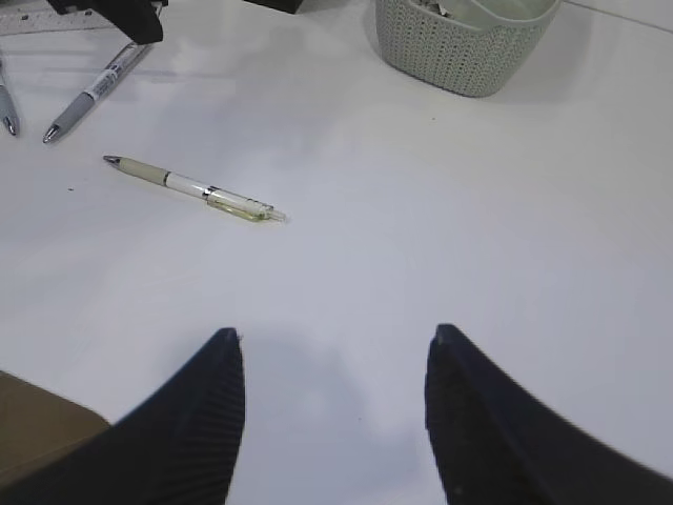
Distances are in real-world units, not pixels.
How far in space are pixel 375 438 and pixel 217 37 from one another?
39.0 centimetres

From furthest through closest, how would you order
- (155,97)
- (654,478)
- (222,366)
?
(155,97) > (222,366) > (654,478)

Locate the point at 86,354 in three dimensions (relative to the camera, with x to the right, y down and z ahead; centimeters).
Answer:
(-15.8, 7.6, 32.6)

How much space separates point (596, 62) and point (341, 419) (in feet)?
1.442

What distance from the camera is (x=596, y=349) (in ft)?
1.161

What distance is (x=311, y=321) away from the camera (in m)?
0.348

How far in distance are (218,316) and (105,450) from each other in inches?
11.00

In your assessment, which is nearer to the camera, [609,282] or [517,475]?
[517,475]

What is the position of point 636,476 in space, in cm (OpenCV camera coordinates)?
(3.7, 3.0, 6.4)

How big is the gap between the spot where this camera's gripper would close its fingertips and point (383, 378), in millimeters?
223

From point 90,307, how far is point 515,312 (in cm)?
28.9

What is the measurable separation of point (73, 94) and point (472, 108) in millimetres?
351

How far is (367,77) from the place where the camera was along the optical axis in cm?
48.8

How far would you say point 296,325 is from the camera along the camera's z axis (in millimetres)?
346

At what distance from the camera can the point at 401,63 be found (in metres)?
0.484

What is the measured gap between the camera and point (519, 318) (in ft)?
1.188

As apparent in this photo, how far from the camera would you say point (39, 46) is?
1.553ft

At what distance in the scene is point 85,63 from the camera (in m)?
0.466

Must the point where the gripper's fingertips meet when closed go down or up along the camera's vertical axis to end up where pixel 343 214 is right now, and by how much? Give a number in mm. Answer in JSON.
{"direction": "up", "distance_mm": 40}

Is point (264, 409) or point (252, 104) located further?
point (252, 104)

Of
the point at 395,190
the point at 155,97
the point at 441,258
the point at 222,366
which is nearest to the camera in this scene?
the point at 222,366

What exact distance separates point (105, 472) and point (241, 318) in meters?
0.283

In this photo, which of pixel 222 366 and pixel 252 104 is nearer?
pixel 222 366

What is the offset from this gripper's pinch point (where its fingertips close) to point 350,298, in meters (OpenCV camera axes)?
(0.010, 0.021, 0.239)

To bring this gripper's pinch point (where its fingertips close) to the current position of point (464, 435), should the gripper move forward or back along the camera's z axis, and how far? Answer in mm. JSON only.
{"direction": "back", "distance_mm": 28}

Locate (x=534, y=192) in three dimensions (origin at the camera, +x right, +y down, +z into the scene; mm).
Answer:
(162, -33, 427)

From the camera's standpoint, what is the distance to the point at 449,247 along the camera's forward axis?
1.279 feet
